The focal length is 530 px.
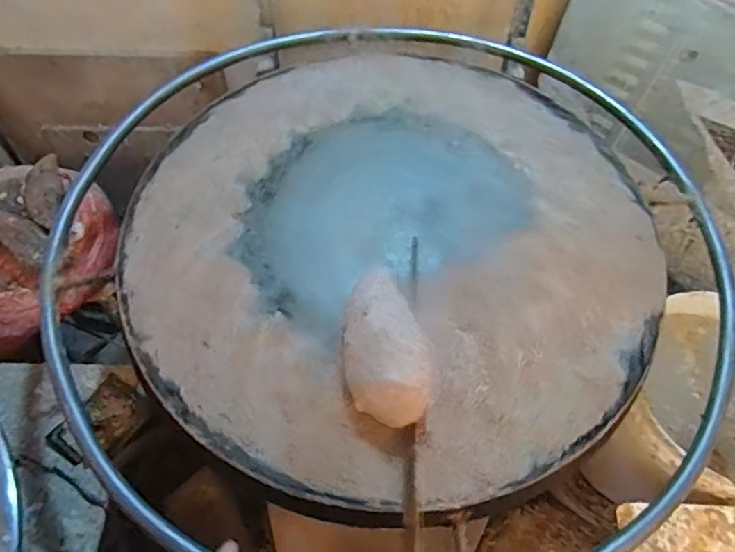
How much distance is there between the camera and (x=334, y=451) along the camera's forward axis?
1.700 ft

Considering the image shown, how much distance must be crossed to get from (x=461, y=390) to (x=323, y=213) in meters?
0.269

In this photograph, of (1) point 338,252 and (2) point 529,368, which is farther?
(1) point 338,252

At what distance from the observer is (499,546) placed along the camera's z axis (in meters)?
1.017

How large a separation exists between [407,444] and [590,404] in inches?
7.75

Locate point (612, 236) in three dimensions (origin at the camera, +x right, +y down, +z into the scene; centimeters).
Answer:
(29.5, -4.7, 64.4)

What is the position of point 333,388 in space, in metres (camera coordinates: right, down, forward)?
(-0.035, 0.115, 0.545)

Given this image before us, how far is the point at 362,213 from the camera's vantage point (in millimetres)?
664

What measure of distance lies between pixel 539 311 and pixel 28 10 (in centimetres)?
110.2

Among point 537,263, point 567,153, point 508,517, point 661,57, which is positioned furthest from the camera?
point 508,517

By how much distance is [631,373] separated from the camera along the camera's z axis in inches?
22.02

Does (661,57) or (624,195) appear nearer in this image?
(624,195)

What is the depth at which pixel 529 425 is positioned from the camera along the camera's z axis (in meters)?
0.533

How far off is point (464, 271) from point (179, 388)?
0.336 meters

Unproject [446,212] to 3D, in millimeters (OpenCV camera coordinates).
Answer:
(99, -80, 670)

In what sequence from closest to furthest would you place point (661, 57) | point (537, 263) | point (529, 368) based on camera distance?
point (529, 368) → point (537, 263) → point (661, 57)

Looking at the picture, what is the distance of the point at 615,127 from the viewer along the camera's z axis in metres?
0.976

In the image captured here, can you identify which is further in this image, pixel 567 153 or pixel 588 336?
pixel 567 153

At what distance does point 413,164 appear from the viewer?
27.84 inches

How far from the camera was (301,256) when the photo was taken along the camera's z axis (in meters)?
0.625

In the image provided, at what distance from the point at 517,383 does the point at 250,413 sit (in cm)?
27.4

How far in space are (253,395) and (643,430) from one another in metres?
0.526

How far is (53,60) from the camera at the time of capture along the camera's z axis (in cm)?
105.8
